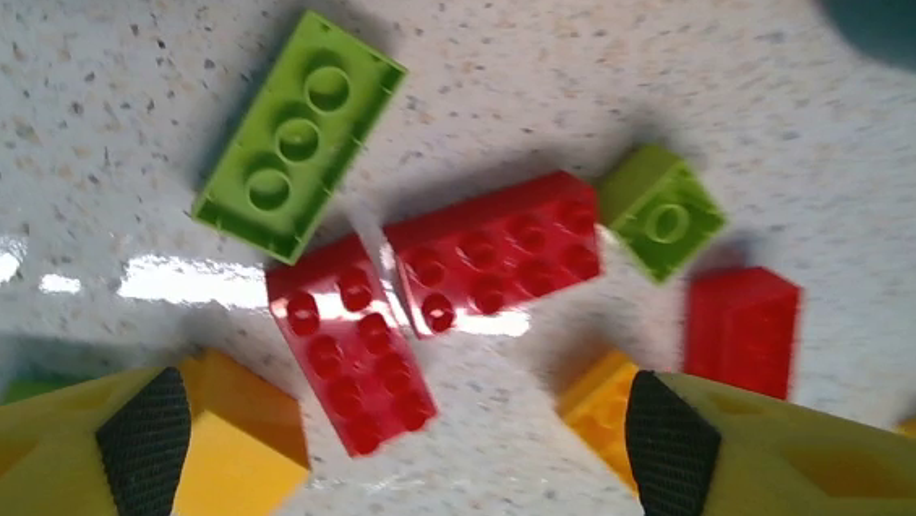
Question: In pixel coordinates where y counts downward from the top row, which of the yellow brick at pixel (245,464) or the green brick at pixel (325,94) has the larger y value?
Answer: the yellow brick

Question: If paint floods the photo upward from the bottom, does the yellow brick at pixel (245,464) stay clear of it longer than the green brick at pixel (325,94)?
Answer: no

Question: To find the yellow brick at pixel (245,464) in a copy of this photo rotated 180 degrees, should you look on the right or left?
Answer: right

